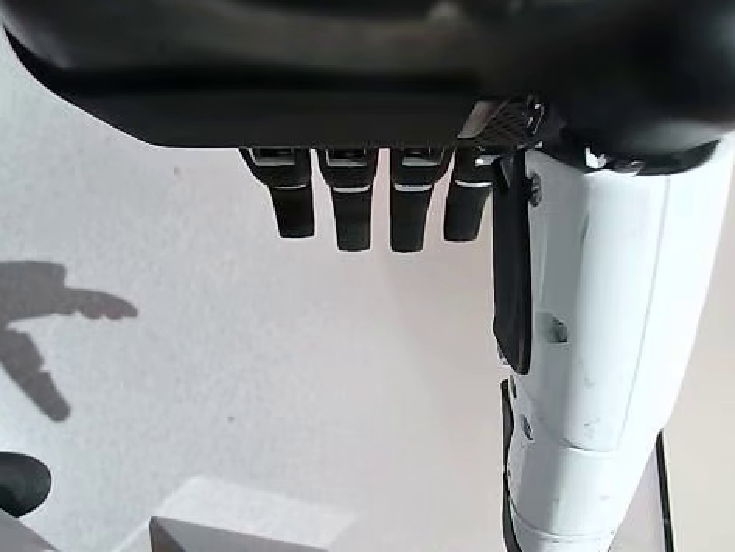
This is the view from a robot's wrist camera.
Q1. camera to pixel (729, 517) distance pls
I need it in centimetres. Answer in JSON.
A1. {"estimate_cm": 128.9}

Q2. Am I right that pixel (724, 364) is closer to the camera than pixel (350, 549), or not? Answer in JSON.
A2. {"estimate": false}

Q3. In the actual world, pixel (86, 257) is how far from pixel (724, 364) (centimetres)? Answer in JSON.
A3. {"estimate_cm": 149.0}

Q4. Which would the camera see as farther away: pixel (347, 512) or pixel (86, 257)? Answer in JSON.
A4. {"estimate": "pixel (347, 512)"}

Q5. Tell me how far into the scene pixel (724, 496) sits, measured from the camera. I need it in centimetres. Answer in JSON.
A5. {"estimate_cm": 129.6}

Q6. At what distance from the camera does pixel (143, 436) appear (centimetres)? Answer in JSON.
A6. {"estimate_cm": 59.1}

